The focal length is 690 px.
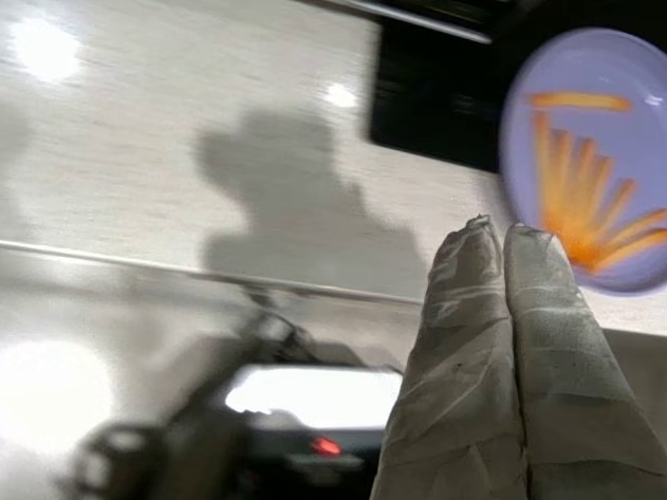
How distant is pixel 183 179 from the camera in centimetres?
41.5

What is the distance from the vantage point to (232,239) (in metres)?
0.421

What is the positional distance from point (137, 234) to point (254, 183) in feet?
0.238

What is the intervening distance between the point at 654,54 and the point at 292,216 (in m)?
0.309

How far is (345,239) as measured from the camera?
0.446m

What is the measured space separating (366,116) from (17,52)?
0.638ft

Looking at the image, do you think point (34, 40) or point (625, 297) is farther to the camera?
point (625, 297)

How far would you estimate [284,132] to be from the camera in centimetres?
43.6

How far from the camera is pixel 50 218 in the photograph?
39.1cm

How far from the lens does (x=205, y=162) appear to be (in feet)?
1.377

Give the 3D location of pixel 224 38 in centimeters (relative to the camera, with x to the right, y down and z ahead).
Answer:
(-6.2, -12.5, 42.7)

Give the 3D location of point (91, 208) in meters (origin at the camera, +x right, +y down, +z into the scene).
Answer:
(-0.129, -0.022, 0.398)

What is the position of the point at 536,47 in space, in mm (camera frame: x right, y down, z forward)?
(146, -147, 489)

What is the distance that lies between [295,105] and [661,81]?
289mm

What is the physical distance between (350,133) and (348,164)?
0.020 meters

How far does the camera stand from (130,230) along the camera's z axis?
1.321 feet

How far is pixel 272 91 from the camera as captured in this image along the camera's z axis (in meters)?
0.435

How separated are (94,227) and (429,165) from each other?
0.687 ft

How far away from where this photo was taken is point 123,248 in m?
0.400
